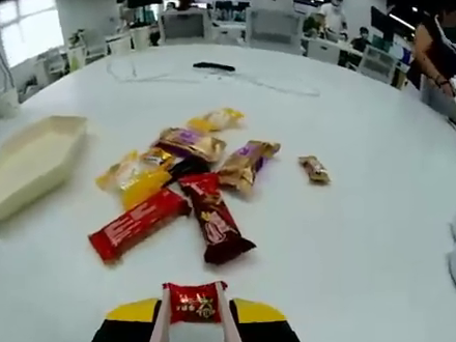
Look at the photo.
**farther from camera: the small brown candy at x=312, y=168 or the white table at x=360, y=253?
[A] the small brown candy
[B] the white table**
A

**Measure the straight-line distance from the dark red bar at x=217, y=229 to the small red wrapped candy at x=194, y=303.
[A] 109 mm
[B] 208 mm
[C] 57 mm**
C

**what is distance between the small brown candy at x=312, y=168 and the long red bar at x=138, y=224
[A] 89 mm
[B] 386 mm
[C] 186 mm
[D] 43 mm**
C

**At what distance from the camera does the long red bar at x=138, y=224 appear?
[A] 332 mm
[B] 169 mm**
B

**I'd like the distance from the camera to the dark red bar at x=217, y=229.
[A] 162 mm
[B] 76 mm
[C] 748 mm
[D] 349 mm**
A

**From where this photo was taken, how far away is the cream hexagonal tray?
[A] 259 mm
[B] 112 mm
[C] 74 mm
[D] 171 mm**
A

